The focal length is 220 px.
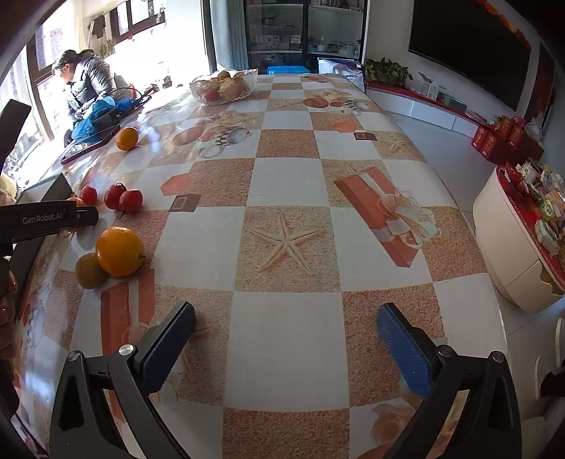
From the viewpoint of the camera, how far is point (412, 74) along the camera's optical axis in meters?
1.315

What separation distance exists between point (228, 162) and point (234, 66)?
1.459m

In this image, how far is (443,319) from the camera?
0.100 metres

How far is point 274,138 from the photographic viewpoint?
21.8 cm

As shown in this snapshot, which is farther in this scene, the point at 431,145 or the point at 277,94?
the point at 431,145

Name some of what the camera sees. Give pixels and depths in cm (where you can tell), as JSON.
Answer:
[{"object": "duller yellowish fruit", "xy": [88, 272]}, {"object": "orange", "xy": [119, 251], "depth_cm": 10.6}]

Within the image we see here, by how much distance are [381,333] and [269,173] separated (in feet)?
0.487

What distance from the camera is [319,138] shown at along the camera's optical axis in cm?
21.7

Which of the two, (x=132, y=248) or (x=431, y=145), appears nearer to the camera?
(x=132, y=248)

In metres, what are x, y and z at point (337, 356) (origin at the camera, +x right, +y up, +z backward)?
(0.027, -0.058, -0.097)

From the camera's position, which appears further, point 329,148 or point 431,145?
point 431,145

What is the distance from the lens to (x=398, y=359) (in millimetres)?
78

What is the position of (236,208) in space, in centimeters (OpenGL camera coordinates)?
(-3.6, 2.4, -15.6)

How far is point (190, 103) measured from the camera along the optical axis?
1.067 ft

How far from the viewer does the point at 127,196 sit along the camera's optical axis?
144mm

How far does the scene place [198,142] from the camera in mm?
221

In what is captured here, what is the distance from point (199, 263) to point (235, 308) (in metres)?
0.039

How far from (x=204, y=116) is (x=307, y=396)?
0.347 meters
